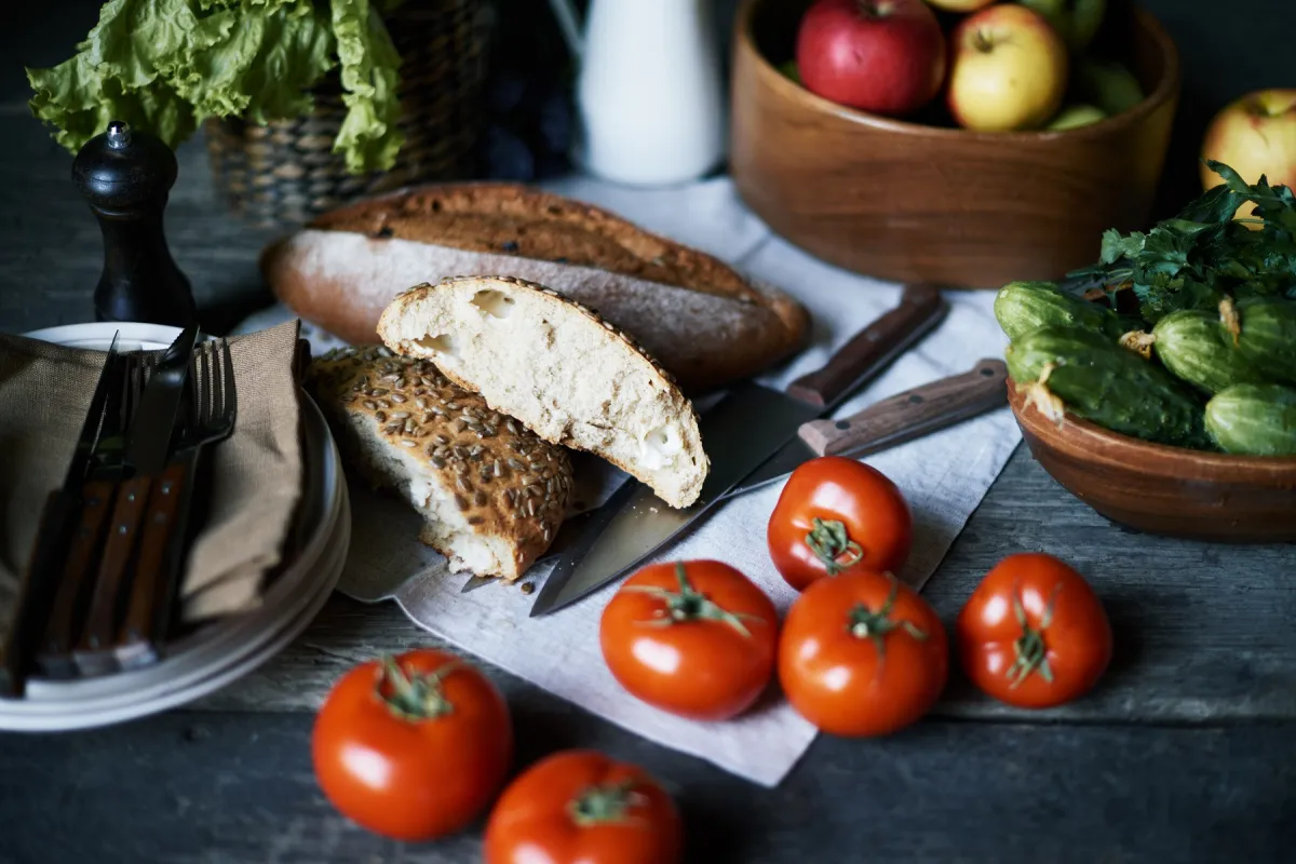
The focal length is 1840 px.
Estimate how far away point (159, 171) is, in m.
0.928
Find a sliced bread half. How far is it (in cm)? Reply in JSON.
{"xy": [555, 375], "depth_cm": 90.7}
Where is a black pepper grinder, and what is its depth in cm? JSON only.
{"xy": [132, 227], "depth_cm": 94.6}
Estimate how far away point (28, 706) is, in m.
0.755
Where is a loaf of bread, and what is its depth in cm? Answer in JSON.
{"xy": [544, 254], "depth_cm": 100.8}
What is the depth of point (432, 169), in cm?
111.8
